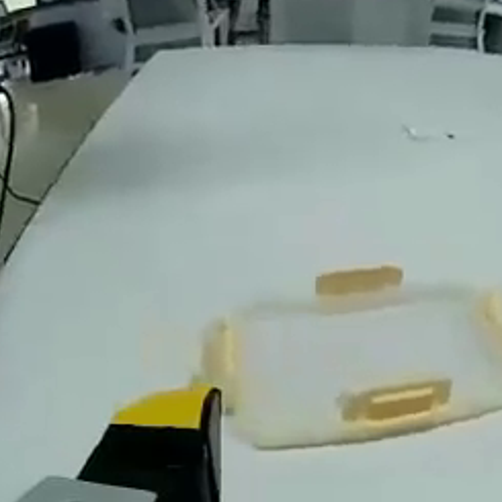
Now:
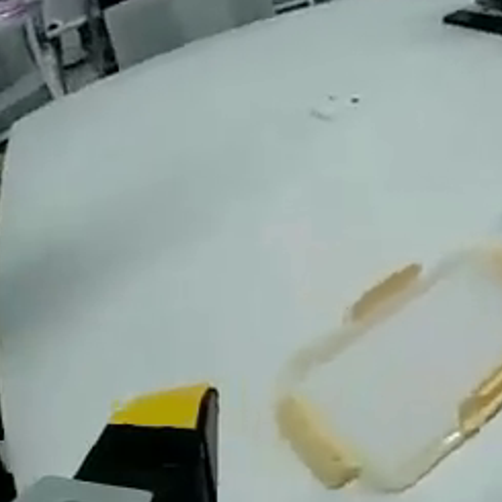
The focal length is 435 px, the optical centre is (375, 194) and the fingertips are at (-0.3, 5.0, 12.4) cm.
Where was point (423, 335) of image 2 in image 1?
[372, 337]
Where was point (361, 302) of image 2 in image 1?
[328, 278]
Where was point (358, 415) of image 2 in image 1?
[269, 370]
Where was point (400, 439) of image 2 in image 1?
[288, 408]
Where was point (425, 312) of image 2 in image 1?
[388, 320]
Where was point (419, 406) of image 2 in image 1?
[314, 388]
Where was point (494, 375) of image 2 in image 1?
[397, 390]
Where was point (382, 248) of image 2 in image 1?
[388, 255]
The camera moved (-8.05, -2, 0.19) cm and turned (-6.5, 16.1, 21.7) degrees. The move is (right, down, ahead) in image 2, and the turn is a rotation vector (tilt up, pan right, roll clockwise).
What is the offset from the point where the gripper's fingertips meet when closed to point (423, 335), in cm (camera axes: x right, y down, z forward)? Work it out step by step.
Same point in image 1: (372, 337)
Lens distortion: small
Corrected for the turn = (372, 337) rotated by (6.5, -16.1, -21.7) degrees = (296, 302)
Parallax in x = 296 - 423 = -127 px
Pixels from centre = 296 - 375 = -79 px
Depth = (focal length * move right - pixels from centre * move ahead) / parallax = (435 * (-8.05) - (-79) * 0.19) / (-127) = (-3501.75 - (-15.01)) / (-127) = -3486.74 / (-127) = 27.5 cm
Right of the camera ≈ 3.1 cm
Down from the camera ≈ 9.3 cm
From the fingertips = (right, down, depth) - fingertips = (3.1, 9.3, 27.5) - (-0.3, 5.0, 12.4) = (3.4, 4.3, 15.1) cm
Would the fingertips close on that exact spot? no
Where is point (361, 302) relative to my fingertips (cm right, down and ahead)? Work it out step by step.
Same point in image 1: (328, 278)
Lens distortion: small
Corrected for the turn = (328, 278) rotated by (6.5, -16.1, -21.7) degrees = (230, 268)
Parallax in x = 230 - 361 = -131 px
Pixels from centre = 230 - 375 = -145 px
Depth = (focal length * move right - pixels from centre * move ahead) / parallax = (435 * (-8.05) - (-145) * 0.19) / (-131) = (-3501.75 - (-27.55)) / (-131) = -3474.2 / (-131) = 26.5 cm
Right of the camera = (x - centre x) * depth / focal length = (361 - 375) * 26.5 / 435 = -0.9 cm
Down from the camera = (y - centre y) * depth / focal length = (302 - 194) * 26.5 / 435 = 6.6 cm
From the fingertips = (right, down, depth) - fingertips = (-0.9, 6.6, 26.5) - (-0.3, 5.0, 12.4) = (-0.6, 1.6, 14.1) cm
Would the fingertips close on that exact spot? no
